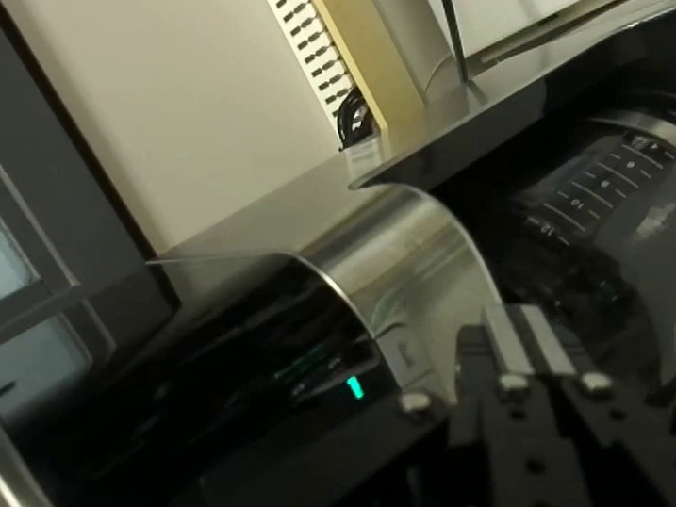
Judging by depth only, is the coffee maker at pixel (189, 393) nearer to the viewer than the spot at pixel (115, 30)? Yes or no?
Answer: Yes
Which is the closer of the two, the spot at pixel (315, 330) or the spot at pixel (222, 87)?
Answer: spot at pixel (315, 330)
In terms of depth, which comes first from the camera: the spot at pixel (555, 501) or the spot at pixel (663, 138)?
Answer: spot at pixel (555, 501)
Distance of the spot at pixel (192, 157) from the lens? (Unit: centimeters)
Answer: 60.0
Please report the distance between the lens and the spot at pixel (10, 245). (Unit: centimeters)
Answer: 56.1
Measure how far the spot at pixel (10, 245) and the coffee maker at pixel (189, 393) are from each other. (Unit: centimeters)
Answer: 44.9
